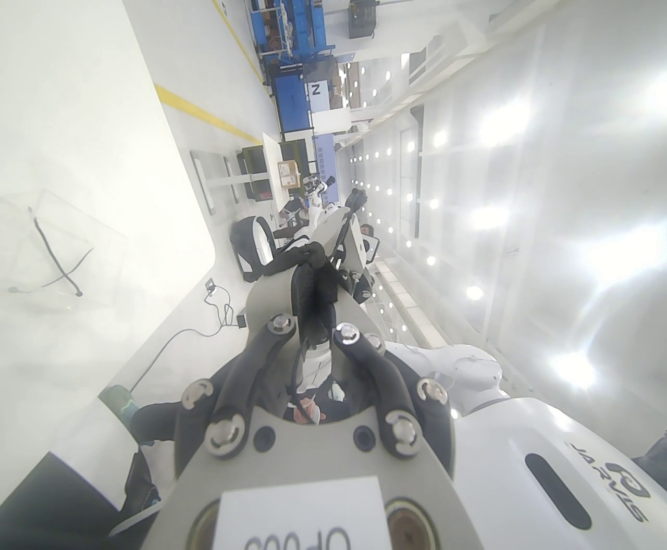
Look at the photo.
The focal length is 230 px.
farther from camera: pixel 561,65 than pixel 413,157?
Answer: No
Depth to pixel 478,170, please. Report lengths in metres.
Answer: 4.24 m
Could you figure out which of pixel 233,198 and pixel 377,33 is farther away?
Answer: Pixel 377,33
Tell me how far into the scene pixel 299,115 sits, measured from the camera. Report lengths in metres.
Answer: 5.26 m
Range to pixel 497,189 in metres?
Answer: 3.95 m
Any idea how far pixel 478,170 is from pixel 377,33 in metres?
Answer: 3.20 m
